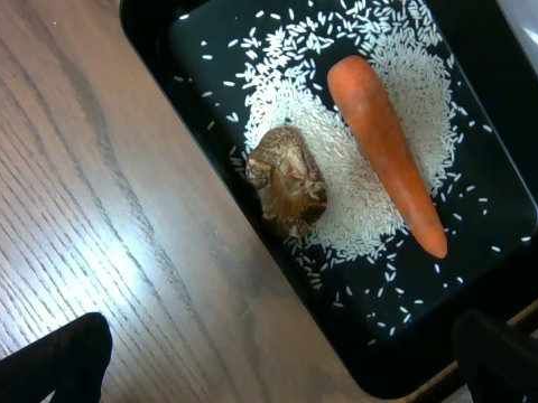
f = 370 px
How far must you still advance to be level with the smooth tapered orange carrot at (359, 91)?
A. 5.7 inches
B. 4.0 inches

A.

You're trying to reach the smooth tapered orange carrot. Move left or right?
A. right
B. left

A.

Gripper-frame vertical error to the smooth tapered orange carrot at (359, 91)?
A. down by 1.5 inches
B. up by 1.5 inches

B.

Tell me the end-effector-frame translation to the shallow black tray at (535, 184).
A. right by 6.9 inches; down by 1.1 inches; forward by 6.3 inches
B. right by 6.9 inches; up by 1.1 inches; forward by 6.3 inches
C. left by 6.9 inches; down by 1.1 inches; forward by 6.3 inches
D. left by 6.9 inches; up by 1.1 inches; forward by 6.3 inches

A.

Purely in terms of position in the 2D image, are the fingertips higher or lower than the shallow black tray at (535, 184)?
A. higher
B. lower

B.

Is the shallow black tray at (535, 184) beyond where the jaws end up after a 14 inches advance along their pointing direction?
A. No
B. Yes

A.

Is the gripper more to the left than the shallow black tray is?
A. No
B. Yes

B.

